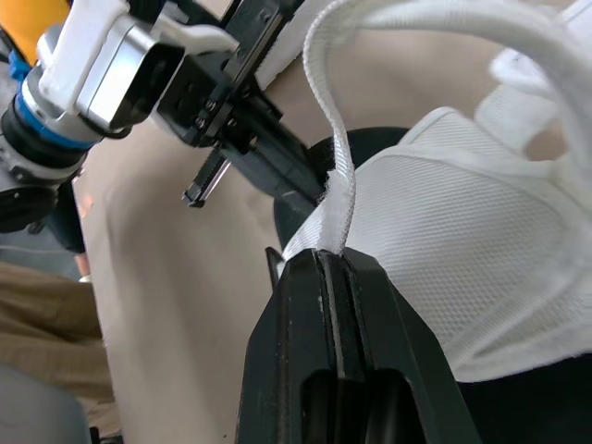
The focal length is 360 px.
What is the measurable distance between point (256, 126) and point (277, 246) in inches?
3.02

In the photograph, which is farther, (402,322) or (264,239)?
(264,239)

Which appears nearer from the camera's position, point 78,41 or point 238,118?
point 78,41

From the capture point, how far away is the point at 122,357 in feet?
0.90

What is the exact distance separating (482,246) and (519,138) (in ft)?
0.17

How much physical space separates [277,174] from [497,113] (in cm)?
9.9

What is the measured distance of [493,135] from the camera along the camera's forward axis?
13.2 cm

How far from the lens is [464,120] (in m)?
0.14

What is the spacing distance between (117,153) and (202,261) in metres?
0.22

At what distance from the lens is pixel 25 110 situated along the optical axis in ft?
0.73

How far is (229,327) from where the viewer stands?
0.22m

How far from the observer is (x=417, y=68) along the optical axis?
8.09 inches

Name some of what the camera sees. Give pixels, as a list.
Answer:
- strap (339, 175)

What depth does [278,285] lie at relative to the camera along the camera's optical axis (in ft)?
0.24

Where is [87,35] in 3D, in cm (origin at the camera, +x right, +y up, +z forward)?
(-7.4, 6.6, 12.5)

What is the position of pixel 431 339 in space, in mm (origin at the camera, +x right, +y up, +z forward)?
(24, -21, 64)

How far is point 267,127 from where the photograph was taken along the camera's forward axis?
17.9cm

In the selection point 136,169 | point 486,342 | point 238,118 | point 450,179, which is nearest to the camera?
point 486,342
